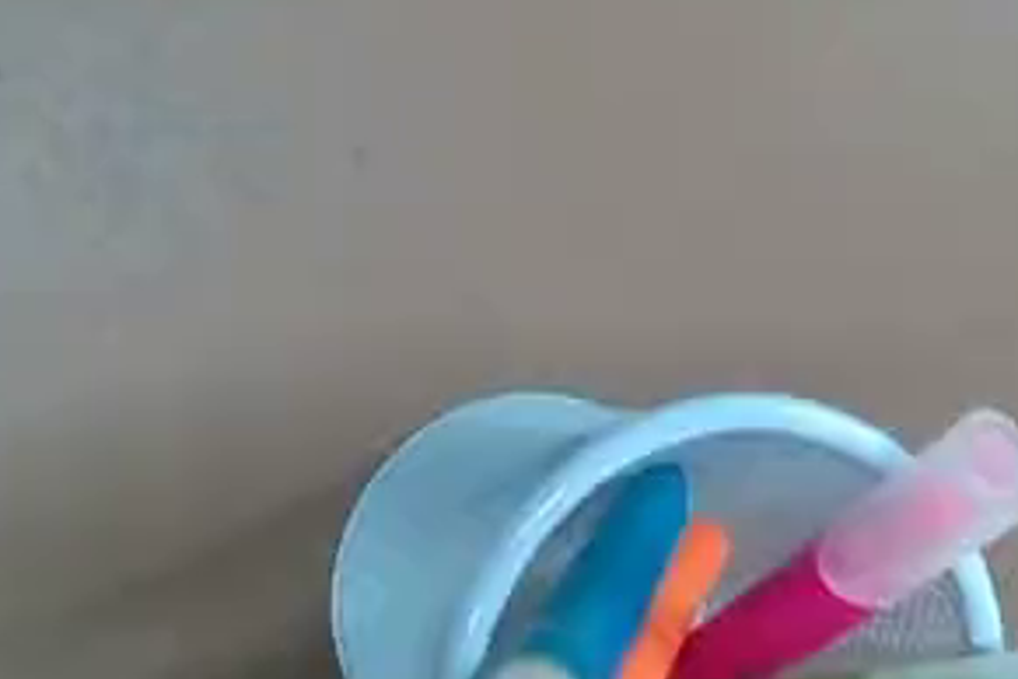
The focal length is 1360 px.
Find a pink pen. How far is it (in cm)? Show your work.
Pixel: (974, 488)
Endpoints: (827, 528), (880, 607)
Span in the image = sqrt((880 - 827)**2 + (607 - 528)**2) = 95 px
True span ~ 1.4 cm
Depth = focal length * true span / span in the image = 1360 * 1.4 / 95 = 20.0 cm
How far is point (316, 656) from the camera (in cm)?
26.3
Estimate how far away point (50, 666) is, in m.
0.246
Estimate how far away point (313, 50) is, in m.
0.265
